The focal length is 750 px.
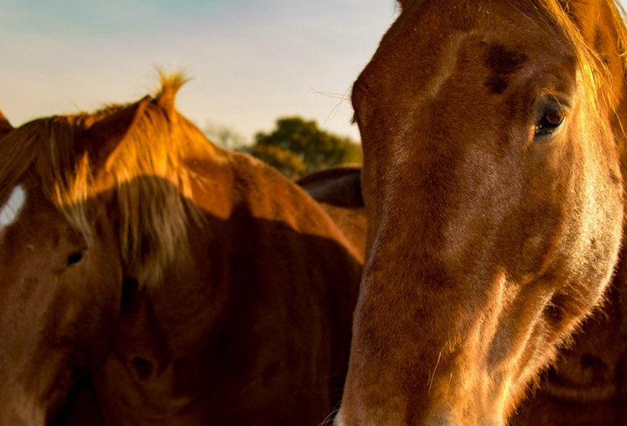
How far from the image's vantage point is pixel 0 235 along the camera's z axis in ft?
8.90

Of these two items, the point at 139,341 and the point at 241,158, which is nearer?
the point at 139,341

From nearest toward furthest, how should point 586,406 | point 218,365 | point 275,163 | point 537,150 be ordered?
point 537,150 < point 586,406 < point 218,365 < point 275,163

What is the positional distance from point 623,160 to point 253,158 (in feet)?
7.53

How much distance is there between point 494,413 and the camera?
5.50ft

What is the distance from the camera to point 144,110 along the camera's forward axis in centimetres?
321

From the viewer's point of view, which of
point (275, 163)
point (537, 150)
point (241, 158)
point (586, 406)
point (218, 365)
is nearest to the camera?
point (537, 150)

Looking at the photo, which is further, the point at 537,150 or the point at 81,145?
the point at 81,145

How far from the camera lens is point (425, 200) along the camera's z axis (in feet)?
5.37

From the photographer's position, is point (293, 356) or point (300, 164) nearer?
point (293, 356)

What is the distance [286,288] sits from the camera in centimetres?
356

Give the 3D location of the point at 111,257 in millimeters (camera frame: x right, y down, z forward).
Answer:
(-832, 186, 3024)

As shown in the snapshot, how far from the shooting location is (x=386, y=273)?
159 cm

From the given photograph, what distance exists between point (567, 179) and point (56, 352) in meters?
1.98

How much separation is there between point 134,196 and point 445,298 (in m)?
1.88

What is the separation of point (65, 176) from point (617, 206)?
1953 millimetres

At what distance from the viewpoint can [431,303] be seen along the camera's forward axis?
156 cm

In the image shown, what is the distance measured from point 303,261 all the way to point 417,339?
2195mm

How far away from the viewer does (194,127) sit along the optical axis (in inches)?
145

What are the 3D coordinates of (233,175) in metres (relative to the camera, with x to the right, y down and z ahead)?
(-0.41, -0.19, 3.76)

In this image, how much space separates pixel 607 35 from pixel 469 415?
1.19 m

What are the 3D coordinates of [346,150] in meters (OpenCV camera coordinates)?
(0.99, -1.90, 22.92)

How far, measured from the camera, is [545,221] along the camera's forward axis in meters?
1.76
